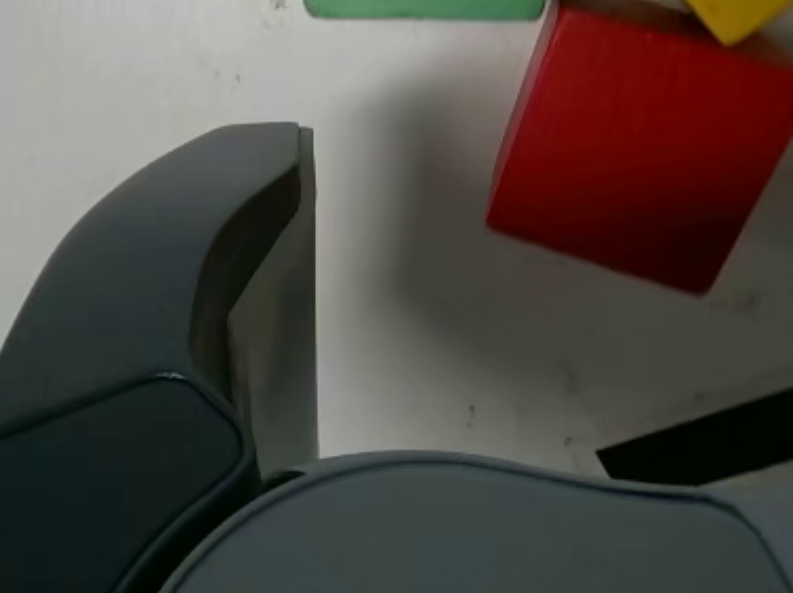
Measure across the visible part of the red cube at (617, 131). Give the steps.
Actual size ≈ 4.0 cm
Endpoints: (518, 98), (769, 182)
Size in pixels = √((769 - 518)² + (182 - 98)²) = 265 px
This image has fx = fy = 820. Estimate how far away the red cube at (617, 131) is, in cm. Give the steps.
Depth = focal length · actual size / size in pixels = 820 · 4.0 / 265 = 12.4 cm
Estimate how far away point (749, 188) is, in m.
0.127
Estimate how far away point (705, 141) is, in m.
0.127
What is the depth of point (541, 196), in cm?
13.8
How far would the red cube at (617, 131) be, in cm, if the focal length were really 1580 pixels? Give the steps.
Depth = focal length · actual size / size in pixels = 1580 · 4.0 / 265 = 23.8 cm
